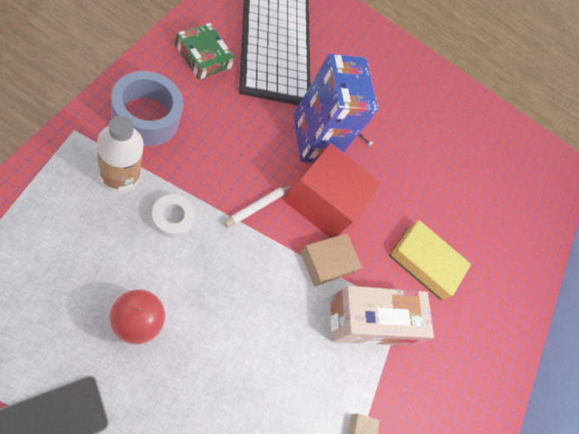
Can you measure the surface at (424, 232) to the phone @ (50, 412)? 60.7 cm
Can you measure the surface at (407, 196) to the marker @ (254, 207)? 29.1 cm
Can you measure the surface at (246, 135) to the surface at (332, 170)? 16.9 cm
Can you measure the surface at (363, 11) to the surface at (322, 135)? 42.0 cm
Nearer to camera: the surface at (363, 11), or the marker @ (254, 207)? the marker @ (254, 207)
